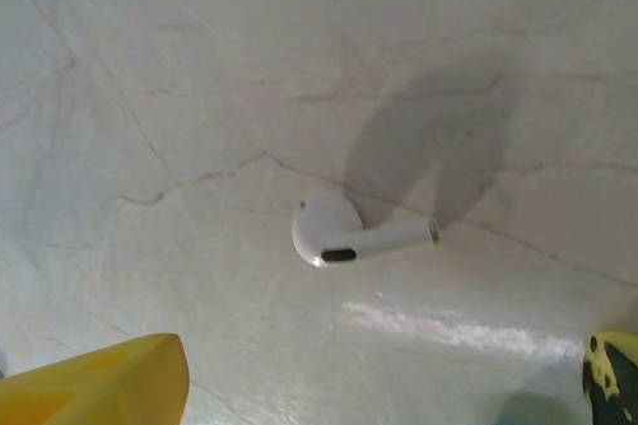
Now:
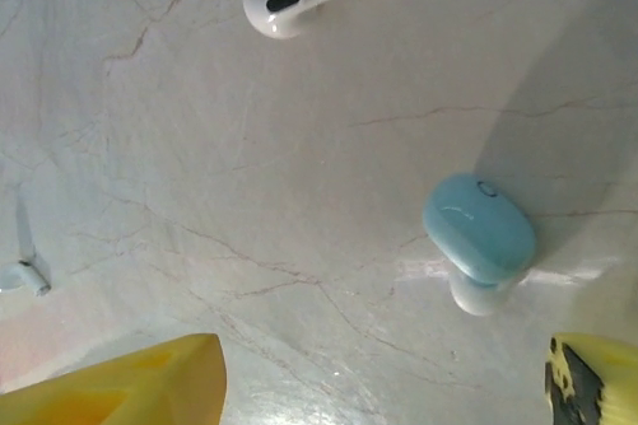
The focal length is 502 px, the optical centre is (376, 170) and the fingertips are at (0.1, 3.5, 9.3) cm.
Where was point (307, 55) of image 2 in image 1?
[342, 272]
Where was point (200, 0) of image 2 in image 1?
[235, 186]
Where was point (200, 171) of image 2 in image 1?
[208, 330]
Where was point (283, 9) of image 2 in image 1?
[336, 260]
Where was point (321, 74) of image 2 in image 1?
[354, 293]
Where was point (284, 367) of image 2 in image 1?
out of view
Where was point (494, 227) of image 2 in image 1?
out of view
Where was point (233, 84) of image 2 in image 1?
[258, 269]
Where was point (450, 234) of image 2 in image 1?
out of view
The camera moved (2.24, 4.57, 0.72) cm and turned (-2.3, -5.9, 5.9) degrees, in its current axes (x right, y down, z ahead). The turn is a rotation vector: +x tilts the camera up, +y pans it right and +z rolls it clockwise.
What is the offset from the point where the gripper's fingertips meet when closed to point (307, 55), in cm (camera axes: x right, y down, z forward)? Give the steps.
Same point in image 1: (342, 272)
Lens distortion: small
Without the rotation = (342, 272) rotated by (2.3, 5.9, -5.9) degrees = (403, 251)
Shift in y = 251 − 55 = 196 px
Pixels from centre = 251 − 170 = 81 px
Depth = (focal length × move down − pixels from centre × move ahead) / shift = (502 × 4.57 − 81 × 0.72) / 196 = (2294.14 − 58.32) / 196 = 2235.82 / 196 = 11.4 cm
Right of the camera = (x − centre x) × depth / focal length = (307 − 376) × 11.4 / 502 = -1.6 cm
Down from the camera = (y − centre y) × depth / focal length = (55 − 170) × 11.4 / 502 = -2.6 cm
From the fingertips = (right, down, depth) − fingertips = (-1.6, -2.6, 11.4) − (0.1, 3.5, 9.3) = (-1.7, -6.1, 2.1) cm
Between the fingers? no
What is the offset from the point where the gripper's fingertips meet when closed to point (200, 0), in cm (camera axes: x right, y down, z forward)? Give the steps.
Same point in image 1: (235, 186)
Lens distortion: small
Without the rotation = (235, 186) rotated by (2.3, 5.9, -5.9) degrees = (291, 177)
Shift in y = 177 − 0 = 177 px
Pixels from centre = 177 − 170 = 7 px
Depth = (focal length × move down − pixels from centre × move ahead) / shift = (502 × 4.57 − 7 × 0.72) / 177 = (2294.14 − 5.04) / 177 = 2289.1 / 177 = 12.9 cm
Right of the camera = (x − centre x) × depth / focal length = (200 − 376) × 12.9 / 502 = -4.5 cm
Down from the camera = (y − centre y) × depth / focal length = (0 − 170) × 12.9 / 502 = -4.4 cm
From the fingertips = (right, down, depth) − fingertips = (-4.5, -4.4, 12.9) − (0.1, 3.5, 9.3) = (-4.6, -7.9, 3.6) cm
Between the fingers? no
